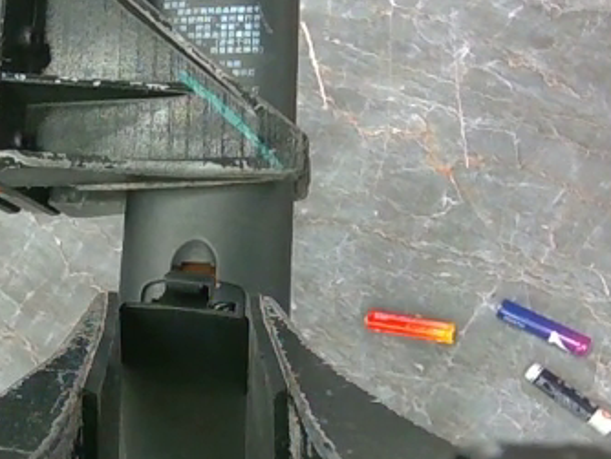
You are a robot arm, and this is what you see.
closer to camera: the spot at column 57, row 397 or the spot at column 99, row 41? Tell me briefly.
The spot at column 57, row 397, I think.
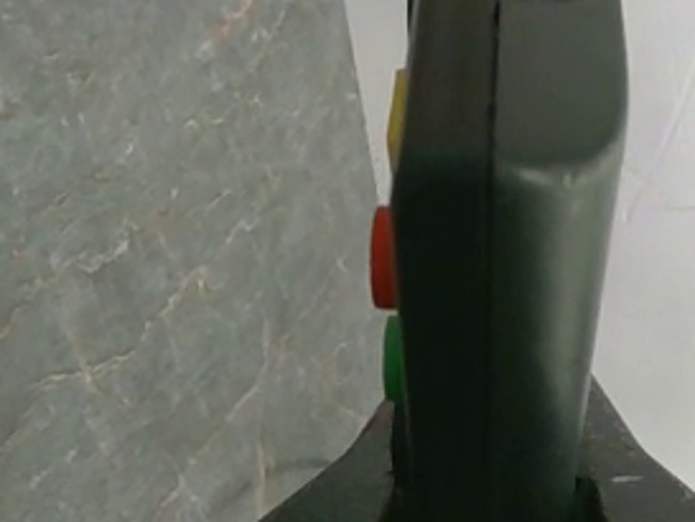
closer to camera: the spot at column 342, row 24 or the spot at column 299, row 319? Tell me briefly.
The spot at column 299, row 319, I think.
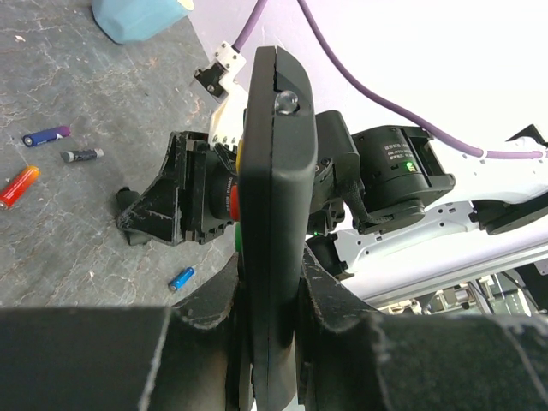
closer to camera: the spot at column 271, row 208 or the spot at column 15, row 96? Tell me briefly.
The spot at column 271, row 208, I think.
